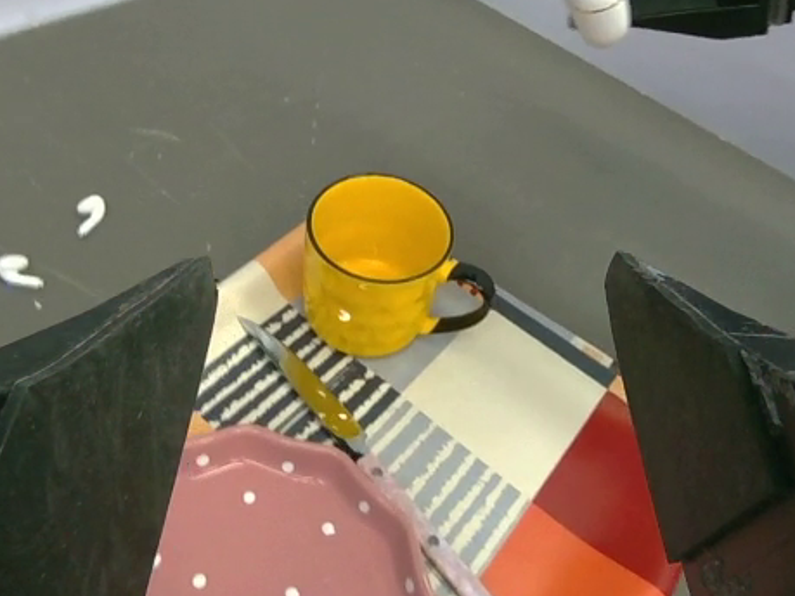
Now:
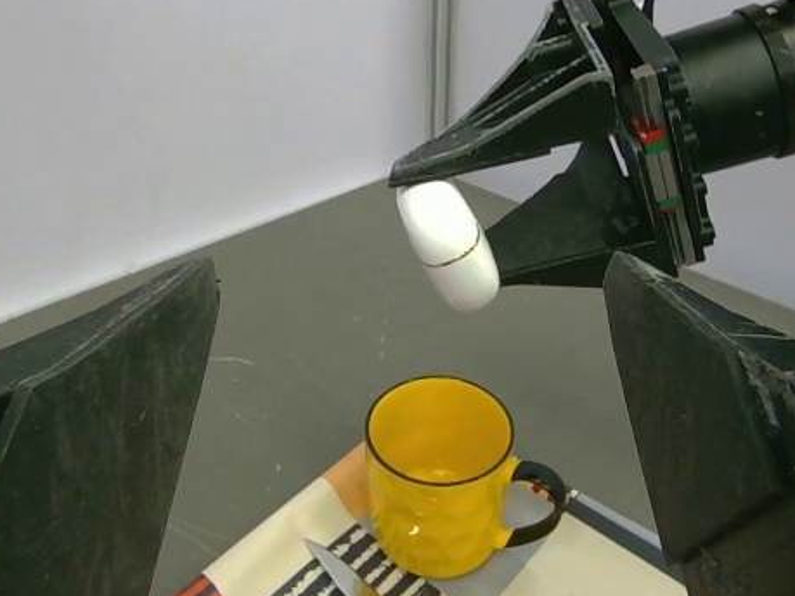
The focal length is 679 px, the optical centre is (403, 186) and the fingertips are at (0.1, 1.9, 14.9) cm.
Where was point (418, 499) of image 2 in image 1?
[354, 292]
